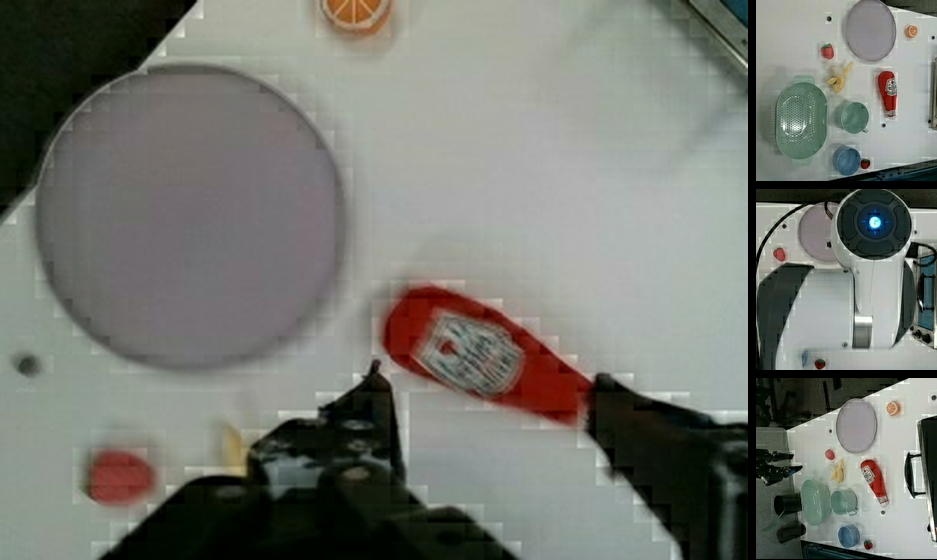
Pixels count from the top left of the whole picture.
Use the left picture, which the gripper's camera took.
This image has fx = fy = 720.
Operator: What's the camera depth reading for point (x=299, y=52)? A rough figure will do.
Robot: Approx. 576 millimetres
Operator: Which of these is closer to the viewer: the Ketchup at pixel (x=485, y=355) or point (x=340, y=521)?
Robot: Point (x=340, y=521)
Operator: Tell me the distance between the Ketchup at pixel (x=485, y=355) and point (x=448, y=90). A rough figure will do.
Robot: Approx. 218 millimetres
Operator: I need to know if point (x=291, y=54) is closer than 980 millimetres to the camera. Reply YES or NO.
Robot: YES
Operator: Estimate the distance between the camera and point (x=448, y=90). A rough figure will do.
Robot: Approx. 591 millimetres
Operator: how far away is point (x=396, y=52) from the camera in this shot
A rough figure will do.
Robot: Approx. 586 millimetres
